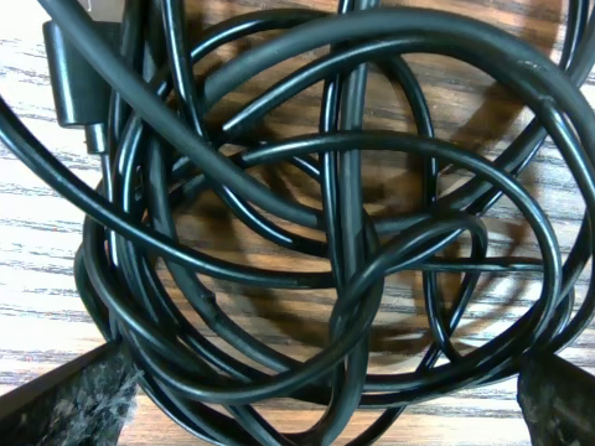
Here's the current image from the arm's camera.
The camera depth at pixel (523, 61) is 66 millimetres.
The z-distance from the camera to pixel (346, 115) is 75 millimetres.
The z-distance from the camera to pixel (467, 347) is 115 millimetres.
Pixel (269, 291) appears at a camera distance of 104 millimetres.
Pixel (568, 56) sits 80 millimetres from the camera.
The range from the camera to pixel (383, 258) is 76 millimetres.
The range from the camera to pixel (311, 322) is 109 millimetres.
